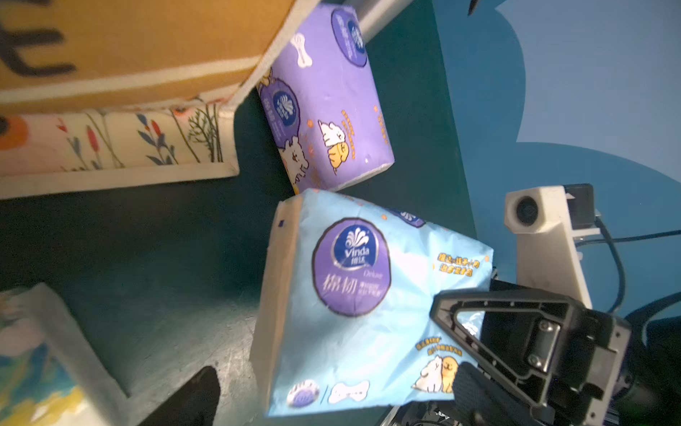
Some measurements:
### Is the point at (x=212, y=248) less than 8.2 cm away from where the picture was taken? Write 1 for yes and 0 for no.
0

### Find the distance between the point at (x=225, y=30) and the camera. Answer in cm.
It's roughly 9.6 cm from the lens.

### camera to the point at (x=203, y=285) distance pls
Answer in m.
Estimated at 0.181 m.

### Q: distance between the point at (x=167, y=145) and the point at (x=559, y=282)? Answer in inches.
That's roughly 11.4 in.

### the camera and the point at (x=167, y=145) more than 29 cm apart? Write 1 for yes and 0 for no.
0

